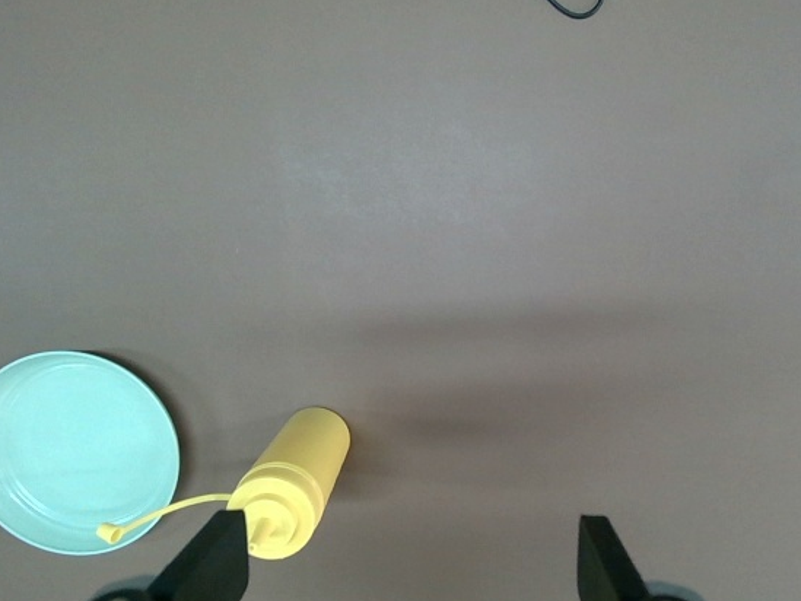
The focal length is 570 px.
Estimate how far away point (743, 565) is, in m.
0.572
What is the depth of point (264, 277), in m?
0.523
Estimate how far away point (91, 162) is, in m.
0.506
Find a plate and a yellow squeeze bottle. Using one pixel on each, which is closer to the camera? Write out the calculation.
Plate: pixel (80, 438), depth: about 53.6 cm
Yellow squeeze bottle: pixel (282, 493), depth: about 38.9 cm
Compare the depths: 38.9 < 53.6
Closer: yellow squeeze bottle
